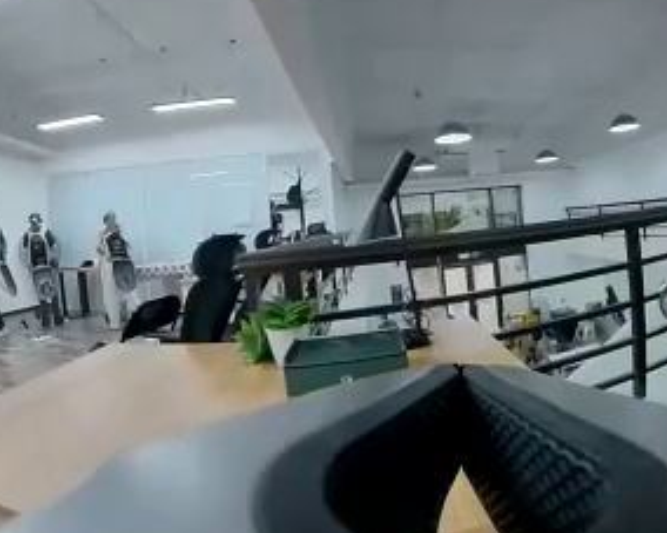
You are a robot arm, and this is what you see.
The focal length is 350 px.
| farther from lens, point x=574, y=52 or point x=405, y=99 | Point x=405, y=99. |
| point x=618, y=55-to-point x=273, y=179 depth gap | 2.73 meters. |
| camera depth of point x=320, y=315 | 1.33 meters. |
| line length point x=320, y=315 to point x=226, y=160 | 5.12 meters. |
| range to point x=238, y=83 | 5.32 meters. |
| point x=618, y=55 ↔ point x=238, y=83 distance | 5.78 meters. |
